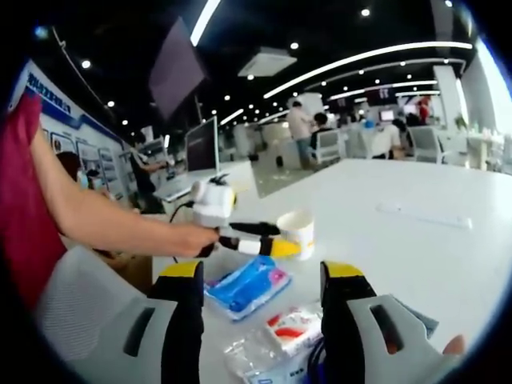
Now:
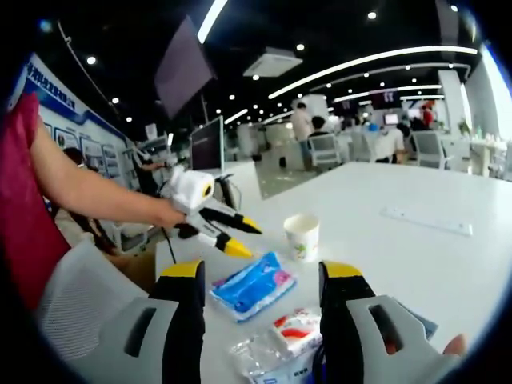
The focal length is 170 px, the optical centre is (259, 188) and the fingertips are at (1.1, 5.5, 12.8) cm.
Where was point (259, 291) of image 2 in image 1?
[254, 290]
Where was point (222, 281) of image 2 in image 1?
[216, 280]
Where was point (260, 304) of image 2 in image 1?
[255, 303]
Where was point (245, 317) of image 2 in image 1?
[239, 316]
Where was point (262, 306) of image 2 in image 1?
[258, 305]
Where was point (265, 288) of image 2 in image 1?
[260, 287]
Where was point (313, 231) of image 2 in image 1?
[307, 228]
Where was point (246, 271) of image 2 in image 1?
[240, 270]
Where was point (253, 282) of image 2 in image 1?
[248, 281]
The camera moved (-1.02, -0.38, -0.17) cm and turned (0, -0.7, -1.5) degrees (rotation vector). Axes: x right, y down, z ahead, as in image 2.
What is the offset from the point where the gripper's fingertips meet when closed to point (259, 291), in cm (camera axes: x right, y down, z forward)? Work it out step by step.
Match in image 1: (254, 290)
Lens distortion: too large to triangulate
Depth ≈ 25.3 cm
Right of the camera ≈ 0.0 cm
Down from the camera ≈ 17.6 cm
From the fingertips = (right, down, depth) - fingertips = (0.0, 17.6, 25.3) - (1.1, 5.5, 12.8) = (-1.1, 12.1, 12.5) cm
Between the fingers? no
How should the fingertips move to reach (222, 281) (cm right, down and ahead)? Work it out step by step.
Match in image 1: (216, 280)
Lens distortion: too large to triangulate
Depth ≈ 28.2 cm
Right of the camera ≈ -7.1 cm
Down from the camera ≈ 17.5 cm
From the fingertips = (right, down, depth) - fingertips = (-7.1, 17.5, 28.2) - (1.1, 5.5, 12.8) = (-8.2, 12.0, 15.4) cm
Between the fingers? no
